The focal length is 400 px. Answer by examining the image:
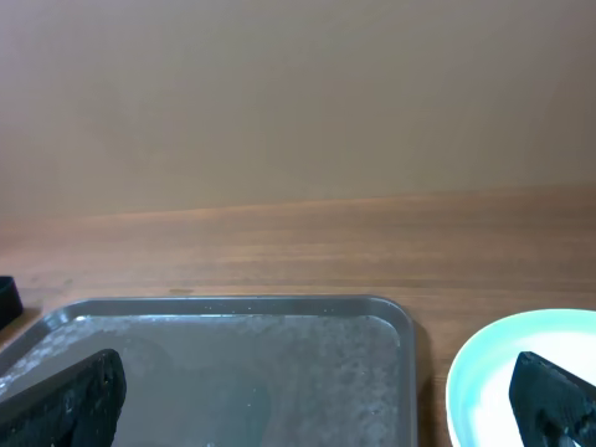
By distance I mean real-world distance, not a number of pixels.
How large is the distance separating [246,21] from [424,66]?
0.780 feet

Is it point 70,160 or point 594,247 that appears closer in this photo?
point 594,247

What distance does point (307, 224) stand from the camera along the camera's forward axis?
570mm

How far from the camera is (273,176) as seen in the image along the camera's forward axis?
0.634 m

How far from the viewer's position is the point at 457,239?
46.1 cm

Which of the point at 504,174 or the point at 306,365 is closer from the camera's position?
the point at 306,365

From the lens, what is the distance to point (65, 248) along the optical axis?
66.4 cm

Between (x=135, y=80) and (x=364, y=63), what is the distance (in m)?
0.344

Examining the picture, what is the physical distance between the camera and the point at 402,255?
45.2 centimetres

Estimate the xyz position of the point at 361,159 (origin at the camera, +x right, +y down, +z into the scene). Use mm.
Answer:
(93, -93, 581)

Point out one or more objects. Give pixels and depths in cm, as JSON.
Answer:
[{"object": "plate", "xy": [544, 343], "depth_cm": 28.7}]

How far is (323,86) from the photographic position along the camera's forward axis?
54.4 centimetres

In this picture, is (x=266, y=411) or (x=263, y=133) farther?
(x=263, y=133)

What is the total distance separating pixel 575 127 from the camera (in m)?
0.483

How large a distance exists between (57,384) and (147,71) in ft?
2.007

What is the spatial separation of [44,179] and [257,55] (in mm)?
495

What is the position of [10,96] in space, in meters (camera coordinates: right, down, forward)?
(-0.480, -0.213, 0.692)

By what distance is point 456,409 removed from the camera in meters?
0.248
